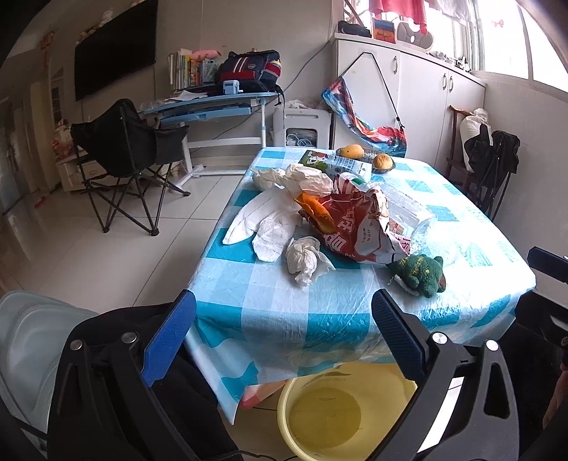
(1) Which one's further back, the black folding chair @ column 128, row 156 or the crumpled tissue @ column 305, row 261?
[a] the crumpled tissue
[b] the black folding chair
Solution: b
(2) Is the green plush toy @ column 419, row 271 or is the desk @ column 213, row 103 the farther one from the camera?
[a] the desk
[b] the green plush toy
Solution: a
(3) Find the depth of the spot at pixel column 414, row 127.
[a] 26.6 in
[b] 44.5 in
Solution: b
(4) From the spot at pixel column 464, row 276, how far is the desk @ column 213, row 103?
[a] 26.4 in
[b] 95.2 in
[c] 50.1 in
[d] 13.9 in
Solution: c
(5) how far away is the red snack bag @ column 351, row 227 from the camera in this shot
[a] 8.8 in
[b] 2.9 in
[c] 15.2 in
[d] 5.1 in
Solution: a
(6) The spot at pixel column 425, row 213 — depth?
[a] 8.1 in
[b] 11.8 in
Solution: a
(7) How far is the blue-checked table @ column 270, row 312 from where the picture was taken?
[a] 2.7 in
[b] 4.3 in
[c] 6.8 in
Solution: c
